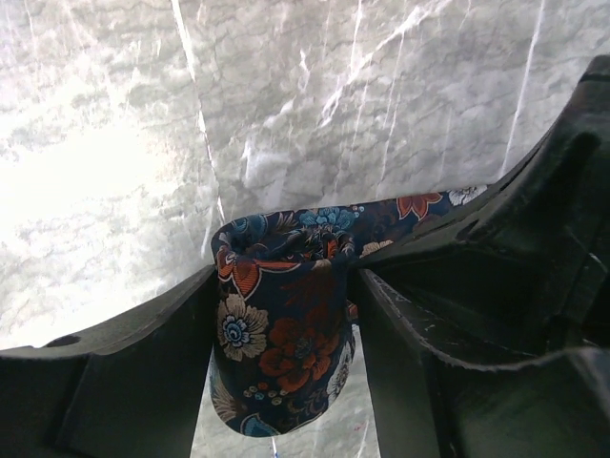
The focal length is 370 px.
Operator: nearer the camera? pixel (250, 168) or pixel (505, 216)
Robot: pixel (505, 216)
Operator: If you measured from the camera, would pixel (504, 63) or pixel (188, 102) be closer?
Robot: pixel (188, 102)
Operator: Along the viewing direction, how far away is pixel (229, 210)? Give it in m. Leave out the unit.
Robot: 0.182
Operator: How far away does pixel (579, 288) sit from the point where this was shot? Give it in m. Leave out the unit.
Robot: 0.081
